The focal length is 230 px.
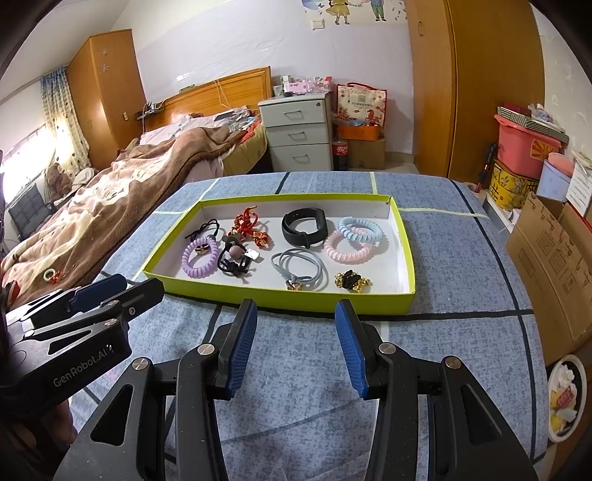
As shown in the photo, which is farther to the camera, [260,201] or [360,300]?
[260,201]

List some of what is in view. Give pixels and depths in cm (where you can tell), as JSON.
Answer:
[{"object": "grey hair tie", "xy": [302, 268]}, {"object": "lime-green shallow box", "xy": [281, 296], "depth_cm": 18.2}, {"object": "black wristband", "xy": [304, 225]}, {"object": "gold-black clip", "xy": [350, 281], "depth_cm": 19.8}, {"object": "purple coil band", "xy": [200, 257]}]

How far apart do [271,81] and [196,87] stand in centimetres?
68.1

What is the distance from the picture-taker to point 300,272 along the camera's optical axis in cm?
23.0

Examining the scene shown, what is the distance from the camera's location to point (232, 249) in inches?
9.85

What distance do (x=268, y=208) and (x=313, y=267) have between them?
0.12 metres

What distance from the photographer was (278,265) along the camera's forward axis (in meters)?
0.24

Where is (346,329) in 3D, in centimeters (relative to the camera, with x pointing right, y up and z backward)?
(2.3, -3.6, -9.6)

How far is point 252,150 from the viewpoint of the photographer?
1.19 meters

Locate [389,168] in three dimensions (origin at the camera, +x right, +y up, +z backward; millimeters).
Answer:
(696, 583, -1492)

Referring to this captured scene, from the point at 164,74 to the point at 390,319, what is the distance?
254.2 centimetres

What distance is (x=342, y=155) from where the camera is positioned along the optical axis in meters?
1.41

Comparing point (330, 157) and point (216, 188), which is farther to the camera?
point (330, 157)

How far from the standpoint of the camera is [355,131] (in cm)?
135.2

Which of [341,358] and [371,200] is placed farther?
[371,200]

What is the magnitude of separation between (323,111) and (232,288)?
4.050 ft

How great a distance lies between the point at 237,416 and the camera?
0.13 metres

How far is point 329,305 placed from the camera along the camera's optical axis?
0.592 feet
